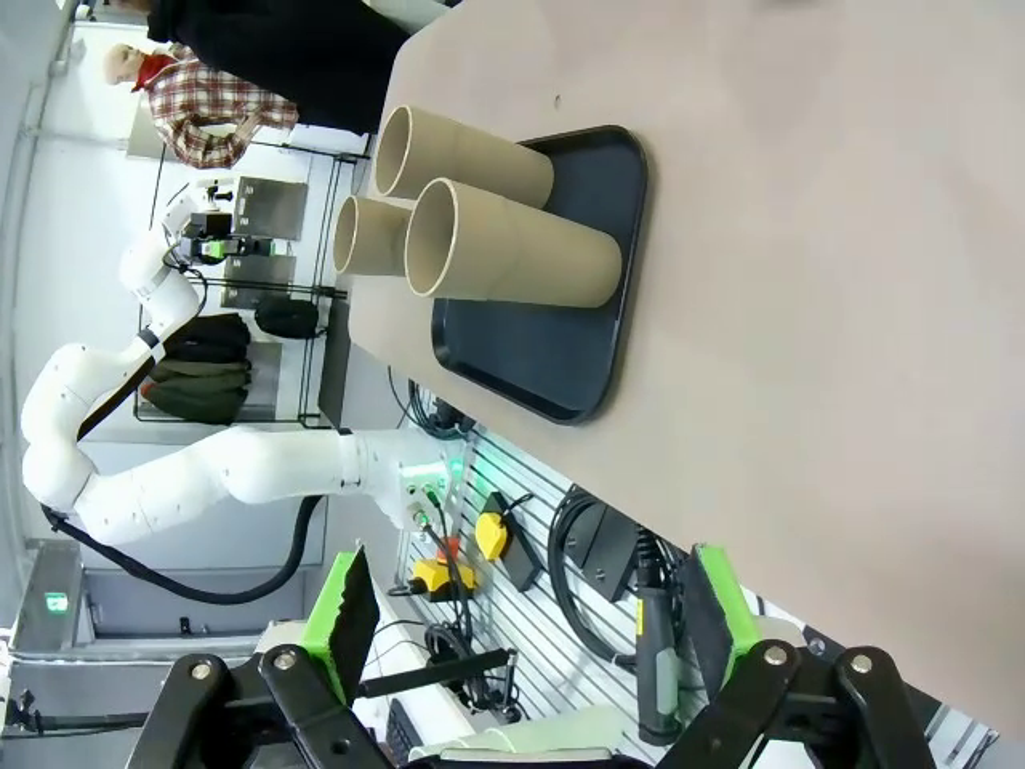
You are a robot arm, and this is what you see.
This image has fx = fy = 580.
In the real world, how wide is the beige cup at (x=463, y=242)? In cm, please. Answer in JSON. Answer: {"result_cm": 7.0}
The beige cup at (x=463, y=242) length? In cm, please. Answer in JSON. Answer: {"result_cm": 17.0}
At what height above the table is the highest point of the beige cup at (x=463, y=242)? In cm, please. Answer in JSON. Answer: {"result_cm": 16.1}
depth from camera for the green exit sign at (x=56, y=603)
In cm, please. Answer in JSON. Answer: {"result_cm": 305.5}
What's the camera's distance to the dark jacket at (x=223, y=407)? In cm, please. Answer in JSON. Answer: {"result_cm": 372.5}
